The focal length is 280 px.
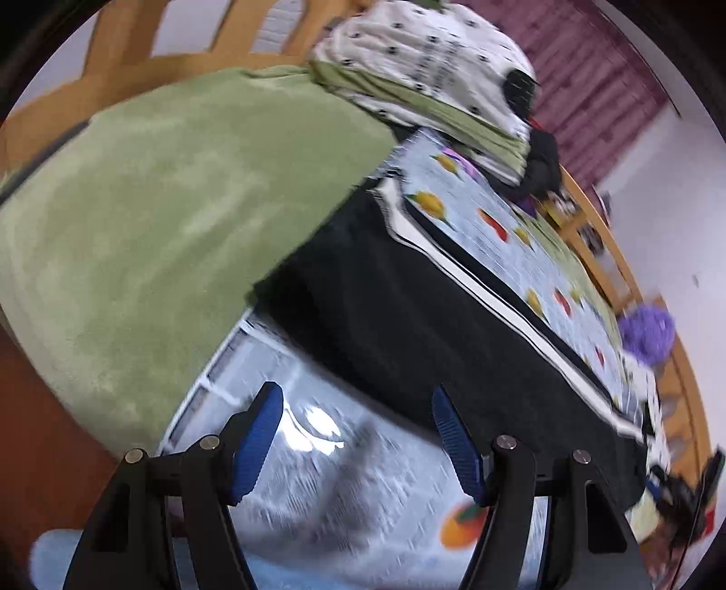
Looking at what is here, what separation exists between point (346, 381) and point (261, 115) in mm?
362

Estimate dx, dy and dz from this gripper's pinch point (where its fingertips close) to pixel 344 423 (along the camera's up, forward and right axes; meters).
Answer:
(-0.023, 0.013, -0.007)

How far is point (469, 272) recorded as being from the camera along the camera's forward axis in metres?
0.292

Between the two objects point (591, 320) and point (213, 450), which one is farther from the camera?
point (591, 320)

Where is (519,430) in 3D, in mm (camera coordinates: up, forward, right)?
(-96, 190, 134)

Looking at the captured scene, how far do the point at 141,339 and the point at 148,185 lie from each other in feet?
0.412

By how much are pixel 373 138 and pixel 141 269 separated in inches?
18.69

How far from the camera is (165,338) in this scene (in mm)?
116

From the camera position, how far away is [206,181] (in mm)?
182

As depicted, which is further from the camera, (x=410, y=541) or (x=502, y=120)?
(x=502, y=120)

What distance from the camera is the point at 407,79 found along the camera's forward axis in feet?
1.623

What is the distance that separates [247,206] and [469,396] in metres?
0.217

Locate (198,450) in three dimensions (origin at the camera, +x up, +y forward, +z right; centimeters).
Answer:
(-4.0, 6.6, -4.7)

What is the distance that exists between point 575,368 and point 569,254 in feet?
2.968

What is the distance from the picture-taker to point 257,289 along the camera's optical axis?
6.33 inches

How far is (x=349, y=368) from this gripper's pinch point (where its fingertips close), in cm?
3.1

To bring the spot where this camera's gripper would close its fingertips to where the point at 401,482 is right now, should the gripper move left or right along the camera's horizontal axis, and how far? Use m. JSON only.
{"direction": "right", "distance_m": 0.025}

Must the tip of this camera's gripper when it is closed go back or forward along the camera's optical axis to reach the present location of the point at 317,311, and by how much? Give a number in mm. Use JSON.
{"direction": "forward", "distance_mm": 33}

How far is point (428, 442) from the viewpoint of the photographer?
0.527 feet

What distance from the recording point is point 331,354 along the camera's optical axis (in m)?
0.160

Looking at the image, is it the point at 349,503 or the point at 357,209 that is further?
the point at 357,209

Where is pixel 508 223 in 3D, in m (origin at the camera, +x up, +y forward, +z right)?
(0.209, 0.543, 0.341)

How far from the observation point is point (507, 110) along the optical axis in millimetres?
480

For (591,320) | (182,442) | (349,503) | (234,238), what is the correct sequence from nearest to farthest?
(182,442) → (349,503) → (234,238) → (591,320)

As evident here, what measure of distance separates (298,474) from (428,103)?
74.0cm

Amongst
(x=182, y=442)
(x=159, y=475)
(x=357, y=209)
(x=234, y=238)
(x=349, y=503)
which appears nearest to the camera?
(x=159, y=475)

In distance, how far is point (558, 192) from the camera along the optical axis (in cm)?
69.9
